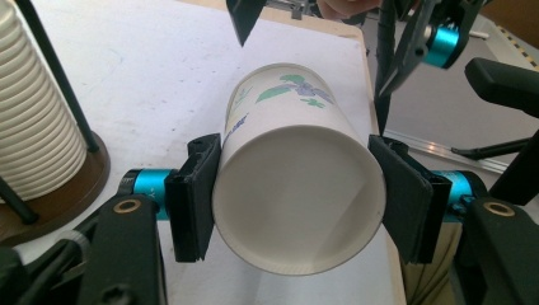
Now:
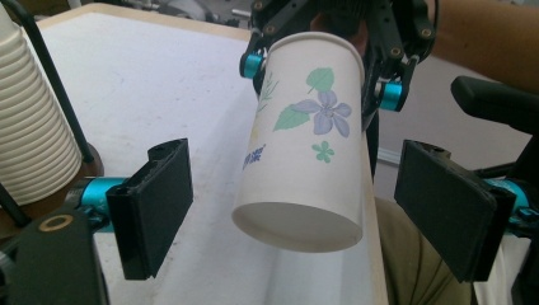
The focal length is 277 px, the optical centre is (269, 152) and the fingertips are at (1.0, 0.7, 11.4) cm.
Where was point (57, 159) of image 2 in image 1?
[63, 151]
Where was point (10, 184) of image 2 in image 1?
[13, 180]
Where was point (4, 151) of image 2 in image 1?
[4, 146]
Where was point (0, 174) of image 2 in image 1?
[2, 170]
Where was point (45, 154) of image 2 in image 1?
[49, 146]
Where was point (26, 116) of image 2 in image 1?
[27, 106]
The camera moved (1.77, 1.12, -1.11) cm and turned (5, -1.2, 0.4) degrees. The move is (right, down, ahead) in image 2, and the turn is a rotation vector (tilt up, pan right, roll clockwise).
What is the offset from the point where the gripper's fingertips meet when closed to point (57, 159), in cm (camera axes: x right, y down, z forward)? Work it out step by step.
In image 1: (63, 151)
Lens distortion: small
Corrected for the turn = (63, 151) rotated by (-5, 1.2, -0.4) degrees = (71, 176)
Parallax in y = 176 - 159 = 17 px
Pixels from centre = 176 - 152 = 24 px
Depth = (focal length * move down - pixels from centre * move ahead) / parallax = (277 * 1.12 - 24 * (-1.11)) / 17 = (310.24 - (-26.64)) / 17 = 336.88 / 17 = 19.8 cm
Right of the camera = (x - centre x) * depth / focal length = (57 - 269) * 19.8 / 277 = -15.2 cm
Down from the camera = (y - centre y) * depth / focal length = (159 - 152) * 19.8 / 277 = 0.5 cm
From the fingertips = (right, down, depth) - fingertips = (-15.2, 0.5, 19.8) - (1.0, 0.7, 11.4) = (-16.2, -0.2, 8.4) cm
Between the fingers? no
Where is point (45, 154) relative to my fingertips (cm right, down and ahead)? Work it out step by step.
In image 1: (49, 146)
Lens distortion: small
Corrected for the turn = (49, 146) rotated by (-5, 1.2, -0.4) degrees = (58, 172)
Parallax in y = 172 - 154 = 18 px
Pixels from centre = 172 - 152 = 20 px
Depth = (focal length * move down - pixels from centre * move ahead) / parallax = (277 * 1.12 - 20 * (-1.11)) / 18 = (310.24 - (-22.2)) / 18 = 332.44 / 18 = 18.5 cm
Right of the camera ~ -15.2 cm
Down from the camera ~ 0.1 cm
From the fingertips = (right, down, depth) - fingertips = (-15.2, 0.1, 18.5) - (1.0, 0.7, 11.4) = (-16.2, -0.6, 7.1) cm
Between the fingers? no
